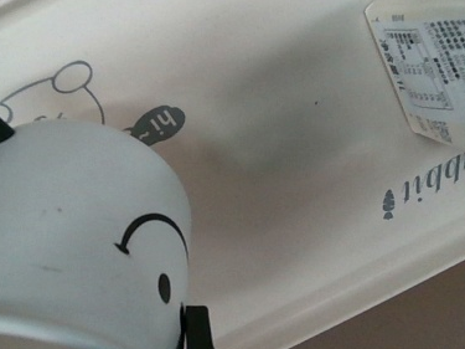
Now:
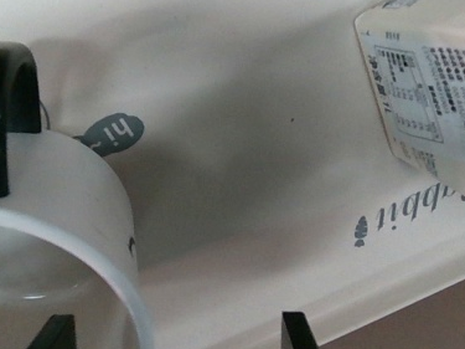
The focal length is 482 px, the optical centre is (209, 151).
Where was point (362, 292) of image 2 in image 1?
[395, 263]
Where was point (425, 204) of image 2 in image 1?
[448, 175]
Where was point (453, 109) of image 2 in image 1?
[457, 76]
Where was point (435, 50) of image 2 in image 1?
[435, 24]
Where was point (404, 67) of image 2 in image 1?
[411, 45]
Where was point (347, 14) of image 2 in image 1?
[358, 5]
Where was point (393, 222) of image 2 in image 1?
[419, 195]
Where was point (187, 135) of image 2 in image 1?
[223, 122]
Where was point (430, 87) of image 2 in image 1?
[435, 59]
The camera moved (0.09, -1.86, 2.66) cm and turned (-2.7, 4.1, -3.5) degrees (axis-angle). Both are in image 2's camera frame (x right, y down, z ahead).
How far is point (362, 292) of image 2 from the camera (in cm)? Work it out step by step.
In image 1: (395, 263)
Lens distortion: small
Without the rotation = (395, 263) rotated by (2.7, -4.1, 3.5) degrees = (349, 247)
Disparity in y = 247 - 292 = -45 px
Pixels from centre = 247 - 151 = 96 px
Depth = (focal length * move down - pixels from centre * move ahead) / disparity = (482 * (-1.86) - 96 * 2.66) / (-45) = (-896.52 - 255.36) / (-45) = -1151.88 / (-45) = 25.6 cm
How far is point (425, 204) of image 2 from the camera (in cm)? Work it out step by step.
In image 1: (448, 175)
Lens distortion: small
Without the rotation = (448, 175) rotated by (2.7, -4.1, 3.5) degrees = (405, 165)
Disparity in y = 165 - 204 = -39 px
Pixels from centre = 165 - 151 = 14 px
Depth = (focal length * move down - pixels from centre * move ahead) / disparity = (482 * (-1.86) - 14 * 2.66) / (-39) = (-896.52 - 37.24) / (-39) = -933.76 / (-39) = 23.9 cm
